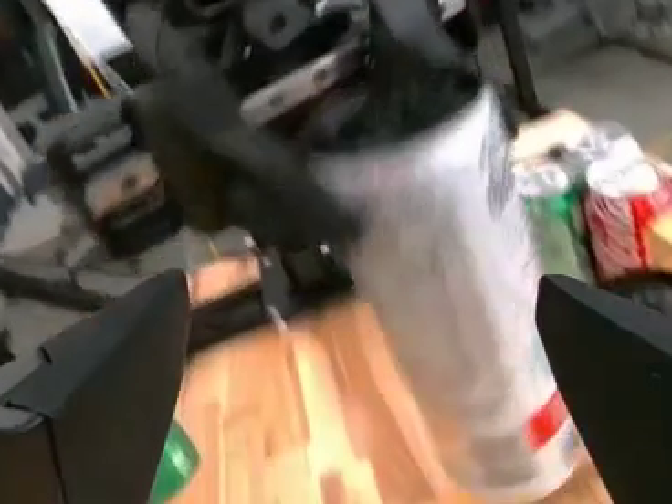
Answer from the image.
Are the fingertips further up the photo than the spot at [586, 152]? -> No.
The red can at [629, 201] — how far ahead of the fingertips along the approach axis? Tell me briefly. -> 31.2 cm ahead.
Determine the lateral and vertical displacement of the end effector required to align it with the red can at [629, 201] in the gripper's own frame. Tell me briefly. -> Shift 21.7 cm to the right and 10.5 cm down.
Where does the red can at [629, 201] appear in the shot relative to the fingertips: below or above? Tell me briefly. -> In the shot, the red can at [629, 201] is above the fingertips.
